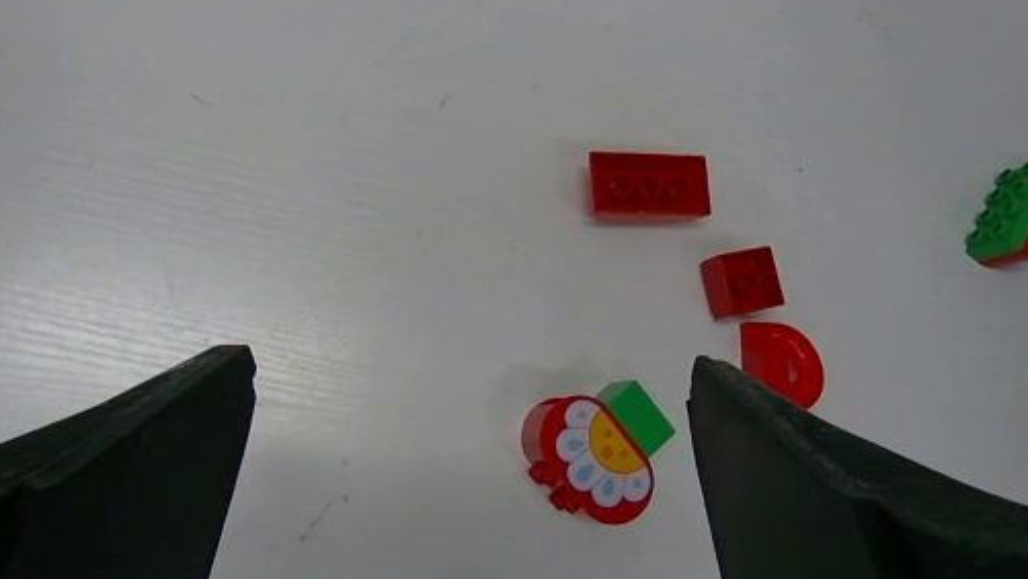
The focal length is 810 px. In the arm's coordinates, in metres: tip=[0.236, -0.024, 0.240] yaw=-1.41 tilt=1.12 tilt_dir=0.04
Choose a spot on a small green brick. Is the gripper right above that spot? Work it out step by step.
Small green brick: at (637, 413)
Going straight down, the gripper lands at: (356, 422)
Error right in the picture ≈ 0.124 m
Error up in the picture ≈ 0.005 m
Picture right, in the arm's axes = (cos(yaw), sin(yaw)) = (cos(-1.41), sin(-1.41)) = (0.160, -0.987)
Picture up, in the arm's axes = (-sin(yaw), cos(yaw)) = (0.987, 0.160)
Move = error right × picture right + error up × picture up = 0.124 × (0.160, -0.987) + 0.005 × (0.987, 0.160) = (0.025, -0.122) m
Target = tip + move = (0.236, -0.024) + (0.025, -0.122) = (0.261, -0.146) m
Length of the move = √(0.025² + (-0.122)²) = 0.125 m
Lined up (within 0.02 m)? 0.125 ≥ 0.02, so no
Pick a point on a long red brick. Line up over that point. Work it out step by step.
Long red brick: at (649, 183)
Going straight down, the gripper lands at: (356, 422)
Error right in the picture ≈ 0.139 m
Error up in the picture ≈ 0.122 m
Picture right, in the arm's axes = (cos(yaw), sin(yaw)) = (cos(-1.41), sin(-1.41)) = (0.160, -0.987)
Picture up, in the arm's axes = (-sin(yaw), cos(yaw)) = (0.987, 0.160)
Move = error right × picture right + error up × picture up = 0.139 × (0.160, -0.987) + 0.122 × (0.987, 0.160) = (0.143, -0.118) m
Target = tip + move = (0.236, -0.024) + (0.143, -0.118) = (0.379, -0.142) m
Length of the move = √(0.143² + (-0.118)²) = 0.185 m
Lined up before the move (within 0.02 m)? 0.185 ≥ 0.02, so no
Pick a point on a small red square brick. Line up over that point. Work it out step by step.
Small red square brick: at (741, 280)
Going straight down, the gripper lands at: (356, 422)
Error right in the picture ≈ 0.187 m
Error up in the picture ≈ 0.074 m
Picture right, in the arm's axes = (cos(yaw), sin(yaw)) = (cos(-1.41), sin(-1.41)) = (0.160, -0.987)
Picture up, in the arm's axes = (-sin(yaw), cos(yaw)) = (0.987, 0.160)
Move = error right × picture right + error up × picture up = 0.187 × (0.160, -0.987) + 0.074 × (0.987, 0.160) = (0.103, -0.173) m
Target = tip + move = (0.236, -0.024) + (0.103, -0.173) = (0.339, -0.197) m
Length of the move = √(0.103² + (-0.173)²) = 0.201 m
Lined up before the move (within 0.02 m)? 0.201 ≥ 0.02, so no
